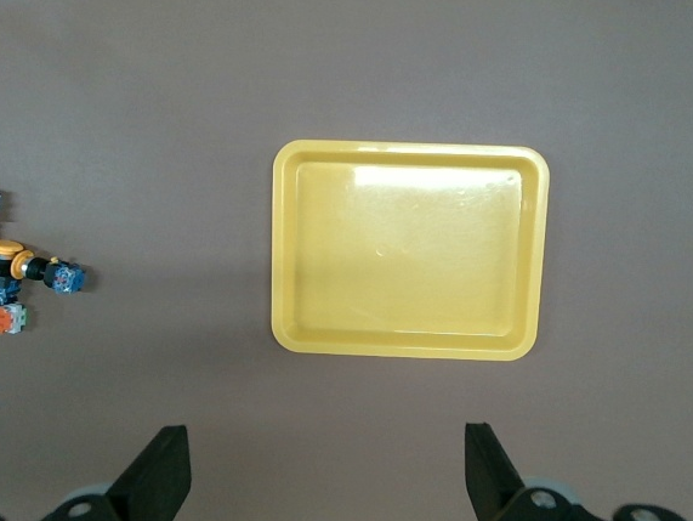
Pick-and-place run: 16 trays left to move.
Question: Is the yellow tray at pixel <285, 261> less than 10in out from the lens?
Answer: No.

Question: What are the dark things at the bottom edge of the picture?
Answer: The gripper's fingers

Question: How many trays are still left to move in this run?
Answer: There are 16 trays left to move.

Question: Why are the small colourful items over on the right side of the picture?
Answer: They aren't on the right; the small colourful items are at the left edge.

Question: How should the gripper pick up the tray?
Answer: Grip it gently by its raised rim and keep it level as you lift.

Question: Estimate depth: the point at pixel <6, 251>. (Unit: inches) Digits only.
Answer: 23.9

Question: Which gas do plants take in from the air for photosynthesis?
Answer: Carbon dioxide

